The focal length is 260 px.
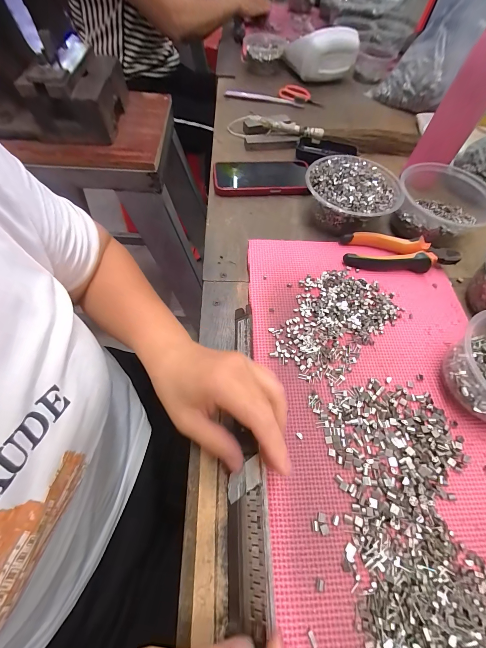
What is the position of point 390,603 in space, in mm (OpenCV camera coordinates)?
(109, 206, 193)

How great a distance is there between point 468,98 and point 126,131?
0.639 m

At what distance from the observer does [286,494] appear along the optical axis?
22.7 cm

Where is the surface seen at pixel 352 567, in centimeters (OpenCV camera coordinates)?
(8.5, 19.0, 20.4)

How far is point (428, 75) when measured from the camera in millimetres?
594

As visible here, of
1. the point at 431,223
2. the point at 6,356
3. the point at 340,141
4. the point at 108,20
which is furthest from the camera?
the point at 108,20

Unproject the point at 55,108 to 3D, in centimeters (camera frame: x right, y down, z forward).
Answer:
(-34.8, -39.9, 48.7)

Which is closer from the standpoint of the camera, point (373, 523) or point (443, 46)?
point (373, 523)

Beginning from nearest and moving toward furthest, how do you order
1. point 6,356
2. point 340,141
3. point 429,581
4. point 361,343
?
1. point 6,356
2. point 429,581
3. point 361,343
4. point 340,141

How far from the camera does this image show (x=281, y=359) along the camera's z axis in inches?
11.22

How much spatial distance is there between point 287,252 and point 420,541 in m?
0.325

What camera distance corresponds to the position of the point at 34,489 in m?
0.177

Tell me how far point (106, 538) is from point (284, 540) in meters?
0.214

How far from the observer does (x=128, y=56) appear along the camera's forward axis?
0.814 m

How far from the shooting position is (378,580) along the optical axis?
20.0 centimetres

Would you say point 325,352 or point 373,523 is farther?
point 325,352

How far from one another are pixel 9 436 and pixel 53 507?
68 millimetres

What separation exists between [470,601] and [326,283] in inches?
11.82

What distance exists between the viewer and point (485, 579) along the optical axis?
0.205 meters

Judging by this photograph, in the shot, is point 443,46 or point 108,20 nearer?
point 443,46

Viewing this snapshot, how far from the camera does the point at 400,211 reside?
39.1cm

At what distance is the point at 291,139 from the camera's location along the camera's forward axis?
1.681 ft

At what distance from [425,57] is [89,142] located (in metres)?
0.742
